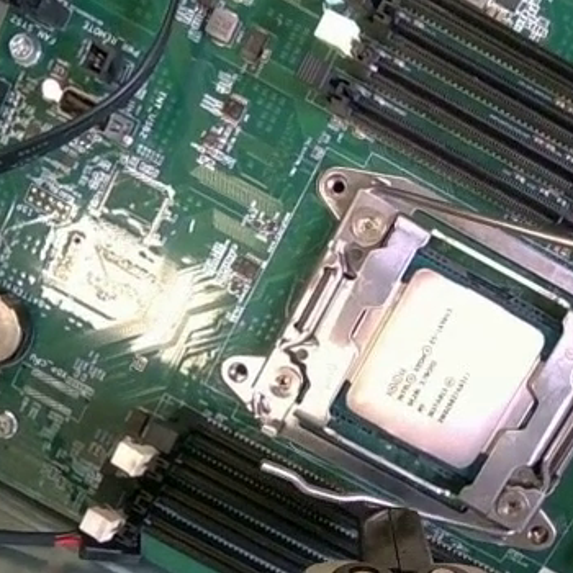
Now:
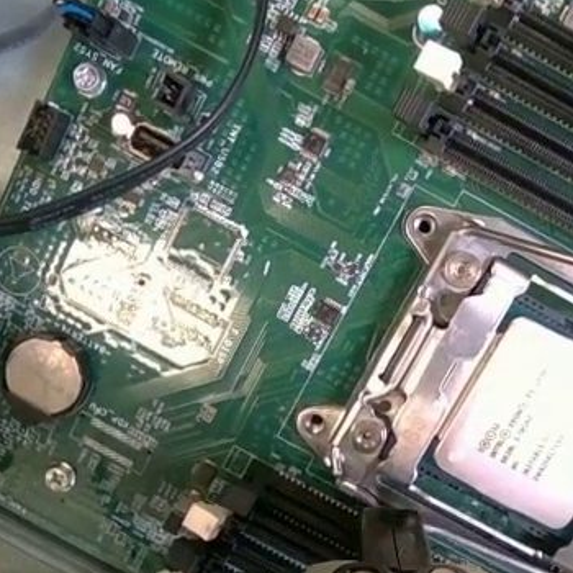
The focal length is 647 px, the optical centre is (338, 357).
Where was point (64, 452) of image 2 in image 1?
[7, 401]
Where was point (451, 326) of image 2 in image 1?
[358, 277]
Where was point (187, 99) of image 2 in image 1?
[114, 66]
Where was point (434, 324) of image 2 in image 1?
[344, 276]
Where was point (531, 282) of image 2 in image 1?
[432, 236]
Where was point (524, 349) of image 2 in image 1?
[427, 298]
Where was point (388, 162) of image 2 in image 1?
[303, 127]
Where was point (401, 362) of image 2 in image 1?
[314, 312]
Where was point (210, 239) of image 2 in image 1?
[140, 199]
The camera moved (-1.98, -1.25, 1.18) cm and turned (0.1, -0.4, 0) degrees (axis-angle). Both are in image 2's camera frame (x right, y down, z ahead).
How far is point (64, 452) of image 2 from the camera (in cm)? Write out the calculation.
Match in image 1: (7, 401)
Lens distortion: small
With the camera's turn undone = (7, 401) rotated by (-0.1, 0.4, 0) degrees = (13, 402)
Disparity in x = 13 - 64 = -51 px
Pixels from centre = 13 - 338 = -325 px
Depth = (focal length * move right - pixels from centre * move ahead) / disparity = (647 * (-1.98) - (-325) * 1.18) / (-51) = (-1281.06 - (-383.5)) / (-51) = -897.56 / (-51) = 17.6 cm
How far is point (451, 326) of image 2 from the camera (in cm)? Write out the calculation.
Match in image 1: (358, 277)
Lens distortion: small
With the camera's turn undone = (358, 277) rotated by (-0.1, 0.4, 0) degrees = (363, 278)
Disparity in x = 363 - 451 = -88 px
Pixels from centre = 363 - 338 = 25 px
Depth = (focal length * move right - pixels from centre * move ahead) / disparity = (647 * (-1.98) - 25 * 1.18) / (-88) = (-1281.06 - 29.5) / (-88) = -1310.56 / (-88) = 14.9 cm
